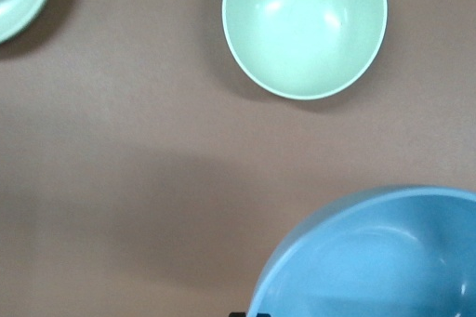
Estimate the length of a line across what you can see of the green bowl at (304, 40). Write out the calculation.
True size ≈ 12.7 cm
Edges: (228, 41), (381, 41)
Size in the image = 381 − 228 = 153 px
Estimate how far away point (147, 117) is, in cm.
35.6
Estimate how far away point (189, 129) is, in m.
0.36
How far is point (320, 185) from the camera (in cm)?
37.5
